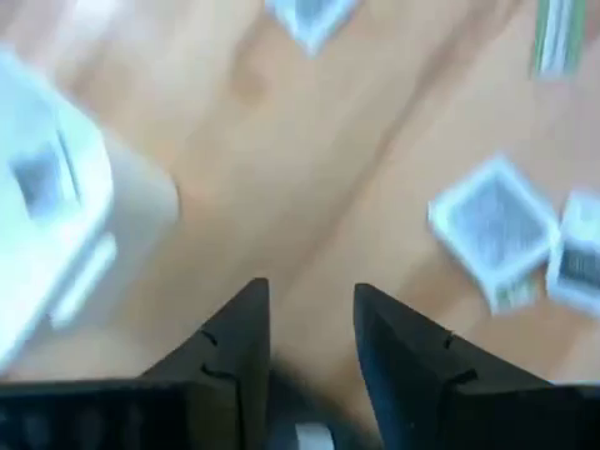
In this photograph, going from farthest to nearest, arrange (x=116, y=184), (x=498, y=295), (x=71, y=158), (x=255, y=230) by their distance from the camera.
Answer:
(x=71, y=158), (x=255, y=230), (x=498, y=295), (x=116, y=184)

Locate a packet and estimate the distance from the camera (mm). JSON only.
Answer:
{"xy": [39, 181], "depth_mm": 280}

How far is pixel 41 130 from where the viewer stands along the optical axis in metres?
0.284

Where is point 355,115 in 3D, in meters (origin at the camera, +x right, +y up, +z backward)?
(0.033, 0.066, -0.245)

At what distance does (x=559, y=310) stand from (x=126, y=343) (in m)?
0.261

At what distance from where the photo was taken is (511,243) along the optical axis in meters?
0.224

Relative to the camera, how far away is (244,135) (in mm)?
259

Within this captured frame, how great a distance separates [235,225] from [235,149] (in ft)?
0.161

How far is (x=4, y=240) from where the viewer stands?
285 mm

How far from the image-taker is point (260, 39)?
0.260m

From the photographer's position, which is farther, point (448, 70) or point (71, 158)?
point (71, 158)

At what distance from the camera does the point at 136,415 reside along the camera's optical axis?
35 mm

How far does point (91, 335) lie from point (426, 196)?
0.240m

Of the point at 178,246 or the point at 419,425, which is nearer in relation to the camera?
the point at 419,425

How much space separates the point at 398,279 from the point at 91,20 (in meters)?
0.280

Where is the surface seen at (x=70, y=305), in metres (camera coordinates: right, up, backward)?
(-0.126, -0.044, -0.214)

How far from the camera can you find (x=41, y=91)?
22.8cm

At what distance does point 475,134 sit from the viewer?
0.231 metres
